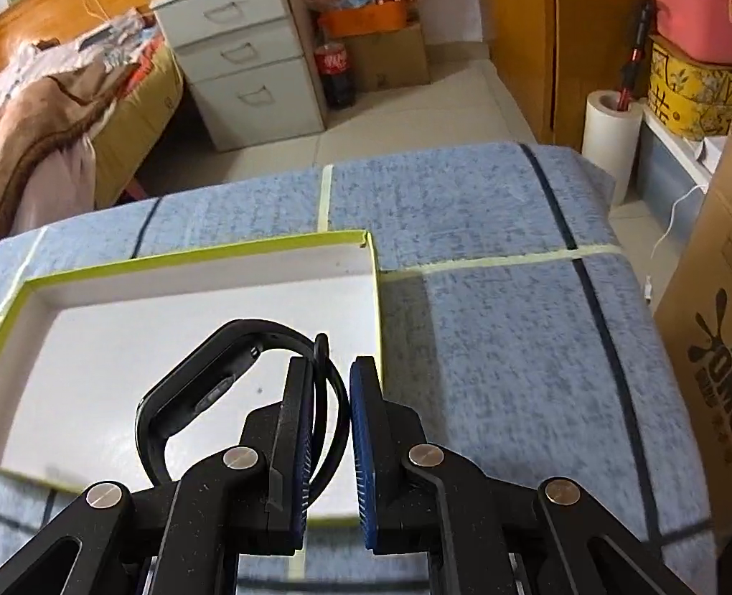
* **the spot at pixel (631, 317) camera distance:** 20.8 cm
* **point-to-point distance the spot at pixel (562, 75)–the spot at pixel (488, 125):** 41.9 cm
* **the spot at pixel (140, 133) depth from viewpoint:** 98.3 cm
* **the spot at pixel (514, 456) or the spot at pixel (477, 142) farther away:** The spot at pixel (477, 142)
* **depth excess of the spot at pixel (488, 125) over the spot at pixel (562, 75):** 41.2 cm
